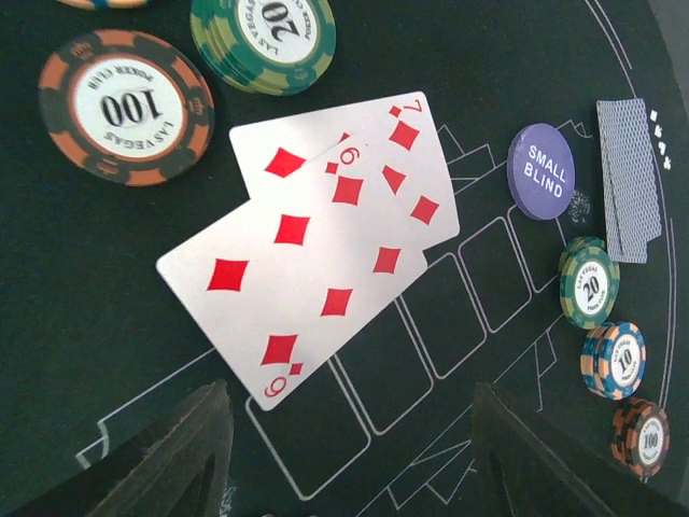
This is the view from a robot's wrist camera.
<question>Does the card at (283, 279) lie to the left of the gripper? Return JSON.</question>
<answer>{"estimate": true}</answer>
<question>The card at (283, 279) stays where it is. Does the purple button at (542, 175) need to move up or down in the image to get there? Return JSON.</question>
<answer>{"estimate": "down"}</answer>
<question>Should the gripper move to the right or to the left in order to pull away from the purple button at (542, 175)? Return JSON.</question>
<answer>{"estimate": "left"}</answer>
